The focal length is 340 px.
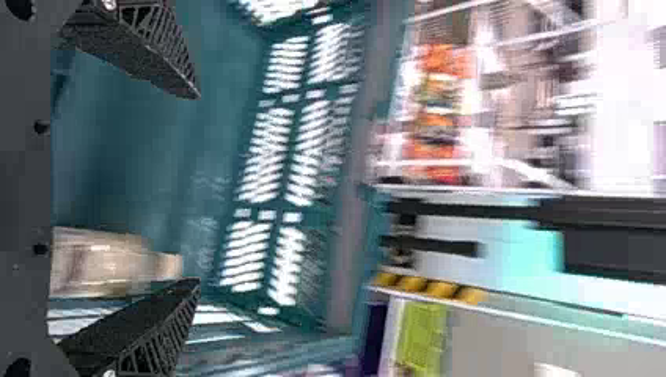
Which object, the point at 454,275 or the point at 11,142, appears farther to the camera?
the point at 454,275

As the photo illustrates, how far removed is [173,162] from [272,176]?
134mm

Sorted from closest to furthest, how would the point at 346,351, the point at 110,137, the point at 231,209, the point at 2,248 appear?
1. the point at 2,248
2. the point at 346,351
3. the point at 110,137
4. the point at 231,209

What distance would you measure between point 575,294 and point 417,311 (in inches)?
31.44

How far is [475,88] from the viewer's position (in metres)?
1.305

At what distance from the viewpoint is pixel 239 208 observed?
50.5cm

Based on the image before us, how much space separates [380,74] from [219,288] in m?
0.365

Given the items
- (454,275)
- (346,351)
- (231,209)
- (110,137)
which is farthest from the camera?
(454,275)

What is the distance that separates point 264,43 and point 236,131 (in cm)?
17.2

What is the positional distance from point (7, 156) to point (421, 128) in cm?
147.4

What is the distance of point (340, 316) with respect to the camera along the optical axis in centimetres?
36.1

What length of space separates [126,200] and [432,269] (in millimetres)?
1973

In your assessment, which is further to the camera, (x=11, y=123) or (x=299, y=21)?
(x=299, y=21)

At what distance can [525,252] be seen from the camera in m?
1.871

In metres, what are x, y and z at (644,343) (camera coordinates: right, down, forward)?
(1.336, 0.681, 1.479)

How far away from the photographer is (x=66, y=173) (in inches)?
14.46

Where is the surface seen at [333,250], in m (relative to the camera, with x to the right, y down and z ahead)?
(-0.005, 0.072, 0.389)

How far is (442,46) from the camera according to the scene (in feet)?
5.025

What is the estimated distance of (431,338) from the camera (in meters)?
1.675

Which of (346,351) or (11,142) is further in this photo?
(346,351)

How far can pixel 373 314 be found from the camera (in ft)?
6.012

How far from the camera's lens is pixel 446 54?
1.532 metres

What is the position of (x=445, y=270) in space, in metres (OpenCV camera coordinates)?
(0.656, 0.514, 2.082)
